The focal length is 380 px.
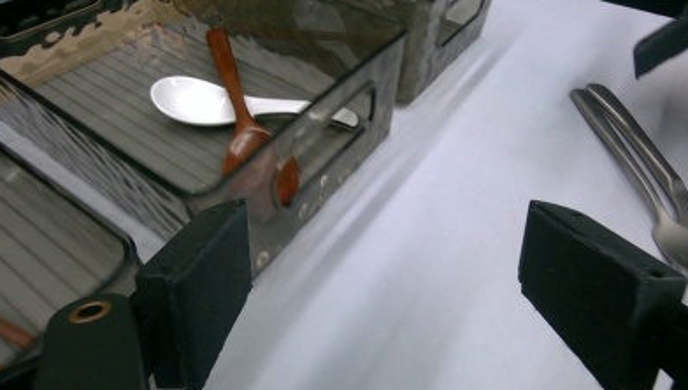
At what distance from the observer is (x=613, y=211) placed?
22.7 cm

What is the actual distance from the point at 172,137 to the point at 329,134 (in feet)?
0.341

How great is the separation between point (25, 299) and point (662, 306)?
9.51 inches

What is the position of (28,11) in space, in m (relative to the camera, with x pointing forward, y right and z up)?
(0.277, -0.225, 0.131)

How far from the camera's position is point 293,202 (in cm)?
18.9

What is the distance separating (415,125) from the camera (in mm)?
270

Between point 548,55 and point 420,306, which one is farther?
point 548,55

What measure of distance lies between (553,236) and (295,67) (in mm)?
249

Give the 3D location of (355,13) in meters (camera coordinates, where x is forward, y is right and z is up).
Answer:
(0.231, 0.007, 0.110)

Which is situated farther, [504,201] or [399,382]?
[504,201]

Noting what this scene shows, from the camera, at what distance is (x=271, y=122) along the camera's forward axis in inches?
10.19

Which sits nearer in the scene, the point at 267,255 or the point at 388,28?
the point at 267,255

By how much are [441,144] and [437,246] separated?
82 mm

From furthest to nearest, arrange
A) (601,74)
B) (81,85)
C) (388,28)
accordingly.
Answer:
(601,74) > (81,85) > (388,28)

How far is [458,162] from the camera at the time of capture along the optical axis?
25.0cm

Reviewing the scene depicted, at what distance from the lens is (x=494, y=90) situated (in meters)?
0.300

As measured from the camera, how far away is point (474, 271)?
0.657 ft

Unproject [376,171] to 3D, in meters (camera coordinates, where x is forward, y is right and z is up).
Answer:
(0.242, 0.021, 0.015)

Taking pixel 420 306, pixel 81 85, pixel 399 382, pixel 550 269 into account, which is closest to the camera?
pixel 550 269

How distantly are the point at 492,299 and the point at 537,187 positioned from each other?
89mm

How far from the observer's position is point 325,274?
0.648 ft

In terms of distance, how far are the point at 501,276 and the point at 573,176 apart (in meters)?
0.098

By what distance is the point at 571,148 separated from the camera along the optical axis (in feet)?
0.855
